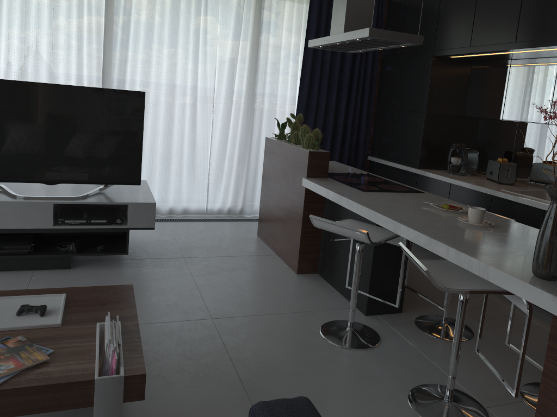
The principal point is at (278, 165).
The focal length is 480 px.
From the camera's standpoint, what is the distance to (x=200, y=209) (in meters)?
5.18

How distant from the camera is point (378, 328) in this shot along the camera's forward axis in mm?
2916

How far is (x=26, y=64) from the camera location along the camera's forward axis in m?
4.43

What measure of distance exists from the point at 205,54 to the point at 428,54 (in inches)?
87.8

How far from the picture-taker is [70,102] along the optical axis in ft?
11.0

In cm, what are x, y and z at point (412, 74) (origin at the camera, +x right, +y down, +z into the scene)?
(137, -94, 495)

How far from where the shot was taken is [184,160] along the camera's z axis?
5060mm

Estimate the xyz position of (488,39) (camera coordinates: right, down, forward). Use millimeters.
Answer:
(1739, -1042, 3974)

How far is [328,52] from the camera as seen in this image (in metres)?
5.32

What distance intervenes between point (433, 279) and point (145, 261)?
2.44 m

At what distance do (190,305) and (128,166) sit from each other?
3.87 ft

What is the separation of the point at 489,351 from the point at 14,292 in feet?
8.32

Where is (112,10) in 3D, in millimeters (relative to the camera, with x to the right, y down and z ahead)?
(-1576, -1484, 4572)

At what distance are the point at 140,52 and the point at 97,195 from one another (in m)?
1.81

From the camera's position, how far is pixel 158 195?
5.03 meters

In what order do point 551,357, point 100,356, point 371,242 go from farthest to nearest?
point 371,242 → point 100,356 → point 551,357

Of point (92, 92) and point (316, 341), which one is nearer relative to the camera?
point (316, 341)

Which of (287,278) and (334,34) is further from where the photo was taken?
(334,34)

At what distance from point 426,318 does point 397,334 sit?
1.07 feet

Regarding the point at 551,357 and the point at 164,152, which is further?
the point at 164,152

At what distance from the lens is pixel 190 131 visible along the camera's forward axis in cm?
501

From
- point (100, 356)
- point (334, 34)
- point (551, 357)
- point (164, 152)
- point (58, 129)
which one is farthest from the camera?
point (164, 152)

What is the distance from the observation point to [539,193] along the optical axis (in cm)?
399
